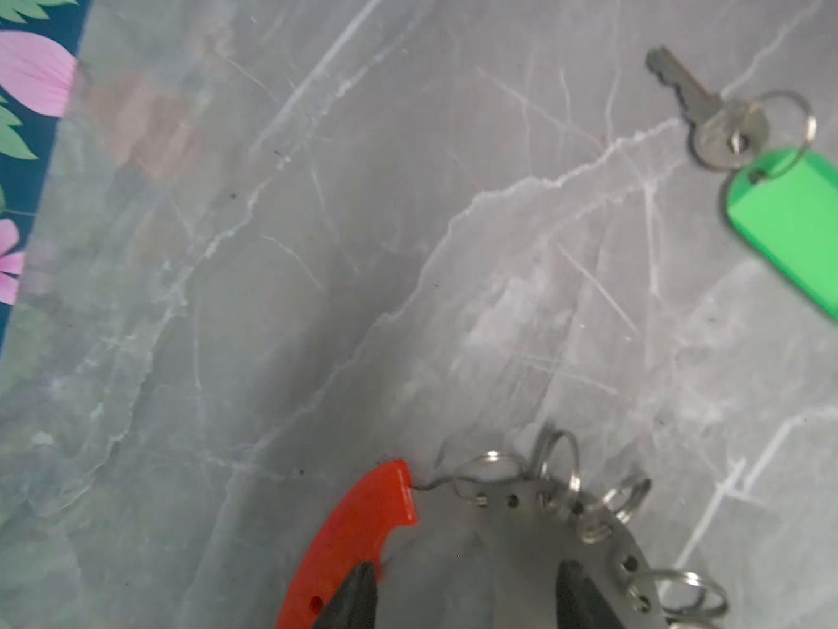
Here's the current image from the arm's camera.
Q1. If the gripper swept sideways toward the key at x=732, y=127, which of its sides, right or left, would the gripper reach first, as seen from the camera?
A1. left

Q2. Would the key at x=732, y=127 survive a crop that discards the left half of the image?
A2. yes

